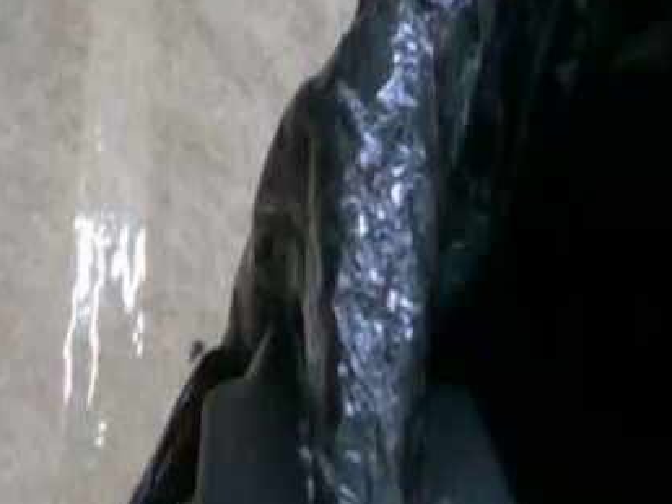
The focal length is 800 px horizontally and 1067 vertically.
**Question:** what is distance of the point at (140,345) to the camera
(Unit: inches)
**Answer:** ~17.5 inches

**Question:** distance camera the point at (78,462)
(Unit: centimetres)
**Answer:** ~39.9 centimetres

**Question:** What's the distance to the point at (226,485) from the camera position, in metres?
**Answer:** ~0.104 metres

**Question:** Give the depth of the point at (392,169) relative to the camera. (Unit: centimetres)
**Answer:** ~11.5 centimetres

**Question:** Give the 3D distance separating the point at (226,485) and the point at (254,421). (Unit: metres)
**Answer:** ~0.011 metres

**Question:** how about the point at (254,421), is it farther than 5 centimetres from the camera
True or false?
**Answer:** true

